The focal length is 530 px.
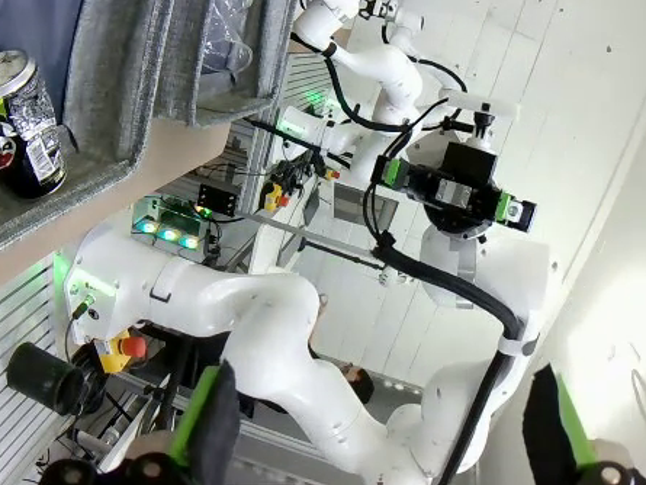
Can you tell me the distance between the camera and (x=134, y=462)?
94 mm

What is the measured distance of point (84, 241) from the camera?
0.782m

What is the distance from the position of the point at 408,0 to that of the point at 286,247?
1.925 m

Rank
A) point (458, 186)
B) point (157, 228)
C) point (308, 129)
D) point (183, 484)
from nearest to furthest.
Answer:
point (183, 484) → point (458, 186) → point (308, 129) → point (157, 228)

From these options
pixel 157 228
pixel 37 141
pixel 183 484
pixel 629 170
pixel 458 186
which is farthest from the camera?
pixel 629 170

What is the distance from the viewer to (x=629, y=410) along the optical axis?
2301 mm

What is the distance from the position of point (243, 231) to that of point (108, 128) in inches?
68.11

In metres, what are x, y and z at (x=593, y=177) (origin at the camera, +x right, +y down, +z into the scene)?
(1.868, -0.456, 3.320)

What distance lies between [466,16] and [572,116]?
38.59 inches

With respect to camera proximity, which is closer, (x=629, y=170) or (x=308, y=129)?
(x=308, y=129)

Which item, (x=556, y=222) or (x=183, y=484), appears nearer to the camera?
(x=183, y=484)

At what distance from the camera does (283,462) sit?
327.3cm

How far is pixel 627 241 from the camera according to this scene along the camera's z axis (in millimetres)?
2937

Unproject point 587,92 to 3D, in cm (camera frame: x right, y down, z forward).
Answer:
(174.9, -101.3, 312.0)

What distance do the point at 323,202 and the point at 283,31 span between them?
7.735 feet

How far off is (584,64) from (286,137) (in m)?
2.371

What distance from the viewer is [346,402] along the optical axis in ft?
2.542

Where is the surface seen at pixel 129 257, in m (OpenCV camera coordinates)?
(-0.307, 0.024, 0.802)

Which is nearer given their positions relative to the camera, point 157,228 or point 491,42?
point 157,228

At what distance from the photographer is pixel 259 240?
1.992 m

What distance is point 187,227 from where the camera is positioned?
2.541 meters

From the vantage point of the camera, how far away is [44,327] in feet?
2.501

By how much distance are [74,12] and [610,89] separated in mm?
3524
